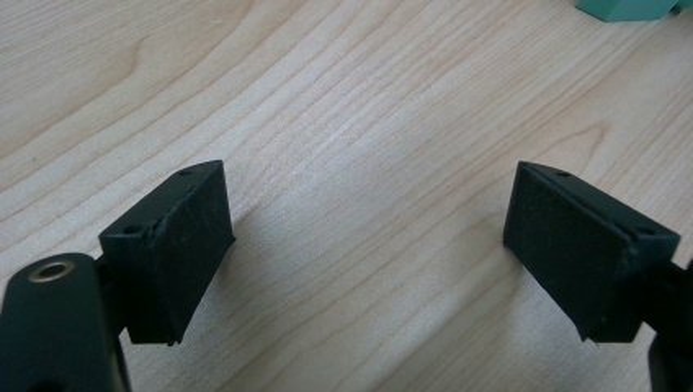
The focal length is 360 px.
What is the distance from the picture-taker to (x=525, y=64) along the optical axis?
0.127m

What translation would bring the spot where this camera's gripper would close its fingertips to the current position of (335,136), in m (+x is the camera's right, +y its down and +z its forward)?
(-0.008, -0.015, 0.006)

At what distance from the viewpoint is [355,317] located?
3.61 inches

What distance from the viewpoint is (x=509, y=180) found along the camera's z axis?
10.8 cm

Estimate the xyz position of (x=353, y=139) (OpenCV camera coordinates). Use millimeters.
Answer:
(2, -18, 114)

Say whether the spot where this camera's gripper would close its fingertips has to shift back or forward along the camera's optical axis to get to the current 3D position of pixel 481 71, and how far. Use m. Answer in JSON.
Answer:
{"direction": "forward", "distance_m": 0.018}

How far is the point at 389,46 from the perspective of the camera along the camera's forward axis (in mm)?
130

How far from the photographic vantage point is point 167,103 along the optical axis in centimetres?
11.8

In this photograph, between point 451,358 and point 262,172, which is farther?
point 262,172

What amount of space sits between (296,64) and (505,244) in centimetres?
9.1

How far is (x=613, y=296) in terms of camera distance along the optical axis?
6.2 centimetres

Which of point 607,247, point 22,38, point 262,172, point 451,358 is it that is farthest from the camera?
point 22,38

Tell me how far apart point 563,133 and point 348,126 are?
70mm

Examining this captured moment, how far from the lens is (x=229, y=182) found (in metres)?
0.107

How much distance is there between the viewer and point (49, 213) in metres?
0.102

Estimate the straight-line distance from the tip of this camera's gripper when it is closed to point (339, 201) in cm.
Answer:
1.0

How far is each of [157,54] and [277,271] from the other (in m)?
0.092

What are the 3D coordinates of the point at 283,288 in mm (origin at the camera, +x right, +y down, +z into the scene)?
(-17, 25, 95)

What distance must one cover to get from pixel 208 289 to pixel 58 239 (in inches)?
1.83

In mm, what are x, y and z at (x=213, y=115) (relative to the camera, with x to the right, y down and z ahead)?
(-44, -27, 117)

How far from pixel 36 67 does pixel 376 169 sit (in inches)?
4.91

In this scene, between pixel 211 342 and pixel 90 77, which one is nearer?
pixel 211 342

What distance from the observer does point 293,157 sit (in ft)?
0.364

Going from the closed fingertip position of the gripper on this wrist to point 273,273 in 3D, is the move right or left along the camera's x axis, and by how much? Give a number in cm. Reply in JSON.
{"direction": "left", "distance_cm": 2.4}

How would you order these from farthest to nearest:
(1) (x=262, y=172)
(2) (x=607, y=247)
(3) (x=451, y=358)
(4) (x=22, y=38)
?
(4) (x=22, y=38) → (1) (x=262, y=172) → (3) (x=451, y=358) → (2) (x=607, y=247)
